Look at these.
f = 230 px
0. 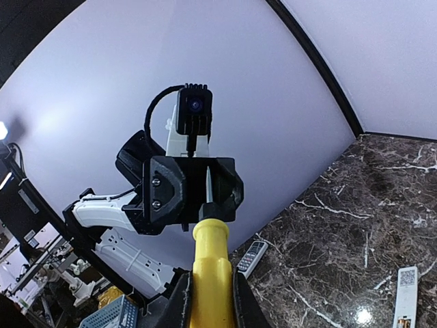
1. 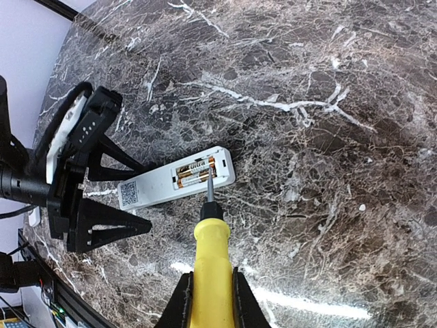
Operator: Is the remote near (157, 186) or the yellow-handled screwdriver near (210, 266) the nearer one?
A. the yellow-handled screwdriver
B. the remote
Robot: A
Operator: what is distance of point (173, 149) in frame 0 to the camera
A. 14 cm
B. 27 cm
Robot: B
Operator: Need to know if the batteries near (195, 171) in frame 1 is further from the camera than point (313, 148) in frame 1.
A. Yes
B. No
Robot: A
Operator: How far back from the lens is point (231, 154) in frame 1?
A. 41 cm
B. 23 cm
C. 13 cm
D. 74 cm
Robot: B
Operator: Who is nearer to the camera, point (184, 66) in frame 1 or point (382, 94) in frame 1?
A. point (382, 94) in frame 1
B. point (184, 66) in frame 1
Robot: A
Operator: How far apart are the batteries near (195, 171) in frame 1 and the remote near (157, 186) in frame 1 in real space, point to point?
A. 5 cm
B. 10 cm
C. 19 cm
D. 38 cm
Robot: A
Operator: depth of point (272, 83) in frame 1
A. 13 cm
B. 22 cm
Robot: B
